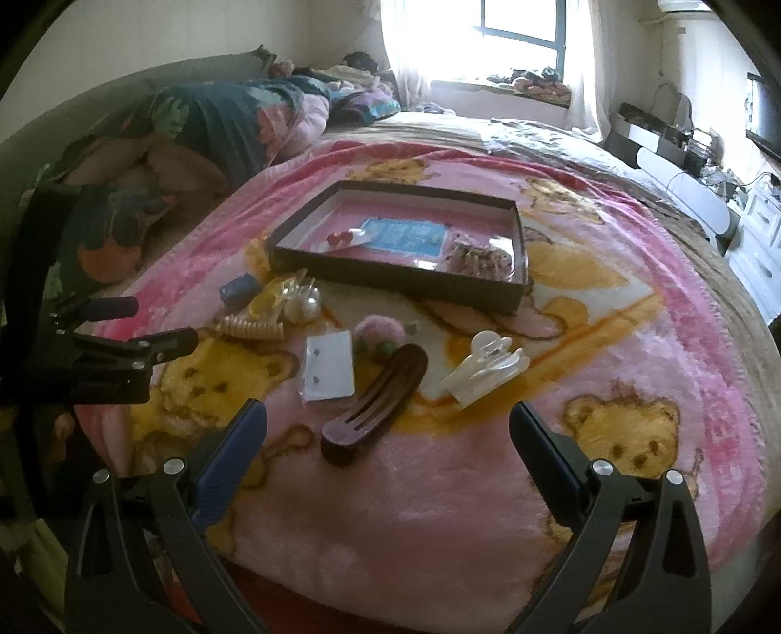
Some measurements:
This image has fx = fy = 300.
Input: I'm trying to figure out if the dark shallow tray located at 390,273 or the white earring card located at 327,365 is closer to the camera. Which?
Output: The white earring card
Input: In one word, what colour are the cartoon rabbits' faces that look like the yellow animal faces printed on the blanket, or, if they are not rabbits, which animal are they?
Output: Bears
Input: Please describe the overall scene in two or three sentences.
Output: The scene is a bedroom in which a pink and yellow blanket decorated with cartoon bears is spread over a bed. A shallow tray and an assortment of small items rest on the blanket, while black gripper parts are visible in the foreground. Rumpled bedding, a bright window with pale curtains and white furniture appear in the background.
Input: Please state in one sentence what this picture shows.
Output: The picture shows a dark-rimmed shallow tray and several small accessories, including hair clips, lying on a pink blanket with bear designs, with gripper jaws in the foreground.
